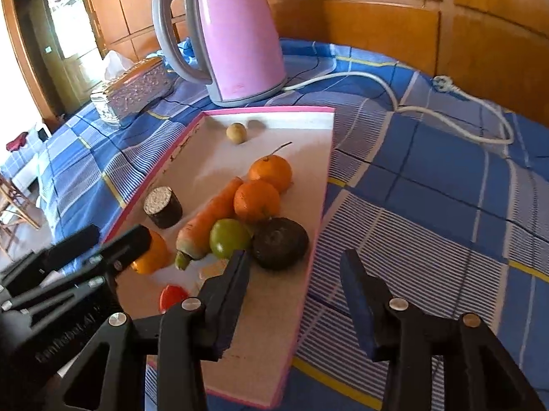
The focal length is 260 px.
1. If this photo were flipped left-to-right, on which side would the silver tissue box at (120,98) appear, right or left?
right
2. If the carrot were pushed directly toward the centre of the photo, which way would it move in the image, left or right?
right
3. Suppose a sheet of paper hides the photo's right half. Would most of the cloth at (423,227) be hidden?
yes
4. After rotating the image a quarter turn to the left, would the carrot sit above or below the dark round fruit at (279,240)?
below
